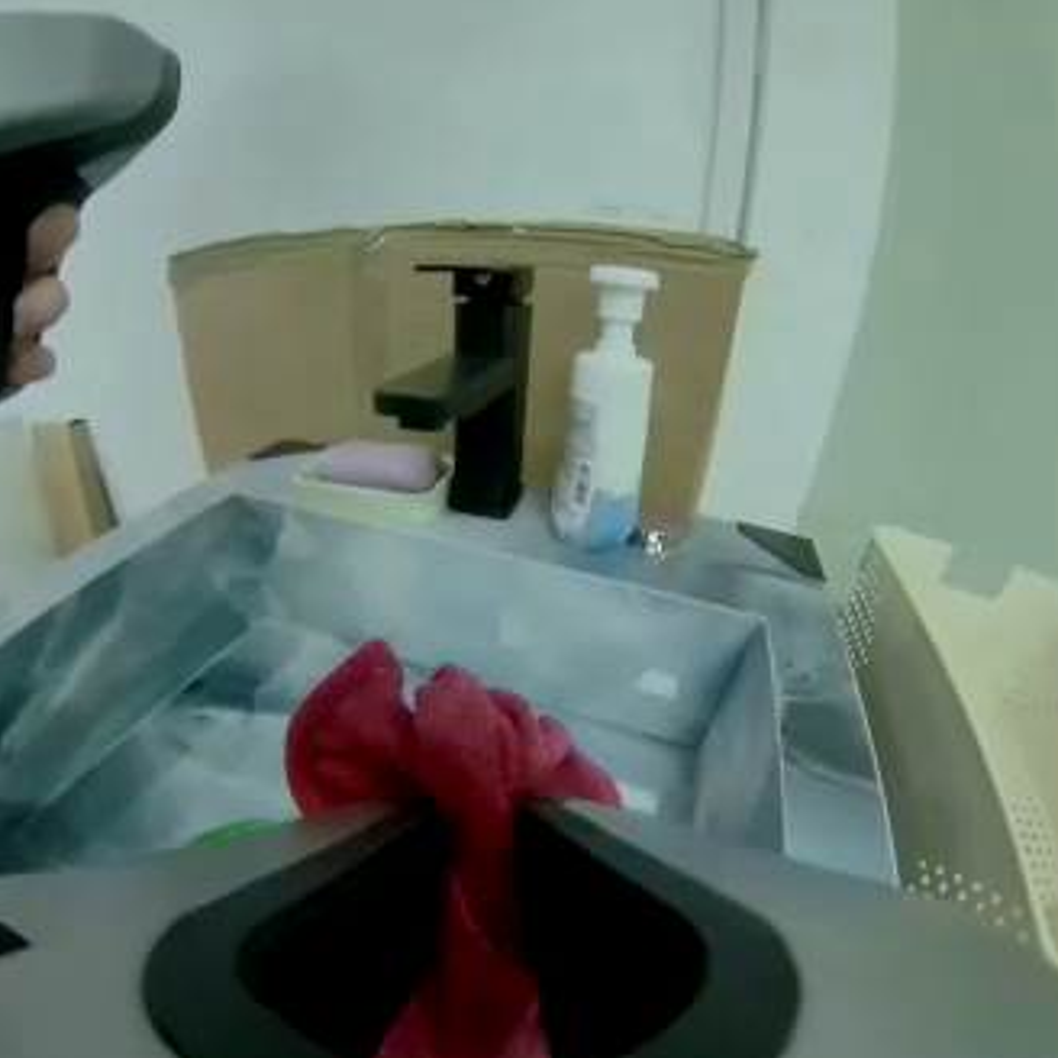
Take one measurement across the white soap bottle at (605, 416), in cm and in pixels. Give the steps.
Actual span ≈ 16.7 cm
Edge pixels: (590, 550), (622, 268)
Apparent span = √((622 − 590)² + (550 − 268)²) = 284 px
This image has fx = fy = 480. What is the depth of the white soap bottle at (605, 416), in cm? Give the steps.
Distance = focal length × actual span / apparent span = 480 × 16.7 / 284 = 28.2 cm
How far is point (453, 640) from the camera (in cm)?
37.1
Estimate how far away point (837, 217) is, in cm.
25.8
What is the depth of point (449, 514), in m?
0.359
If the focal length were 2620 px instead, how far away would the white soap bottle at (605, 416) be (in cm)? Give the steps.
Distance = focal length × actual span / apparent span = 2620 × 16.7 / 284 = 154.1 cm
